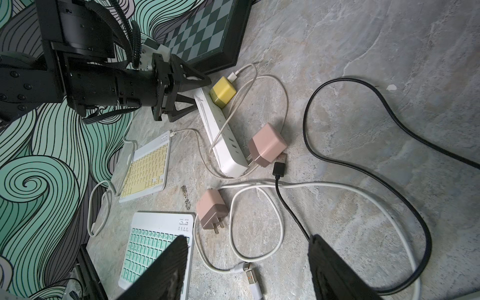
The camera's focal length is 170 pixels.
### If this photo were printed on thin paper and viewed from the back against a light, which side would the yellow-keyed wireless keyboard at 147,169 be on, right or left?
Right.

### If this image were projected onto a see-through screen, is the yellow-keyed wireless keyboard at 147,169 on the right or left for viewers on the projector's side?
Left.

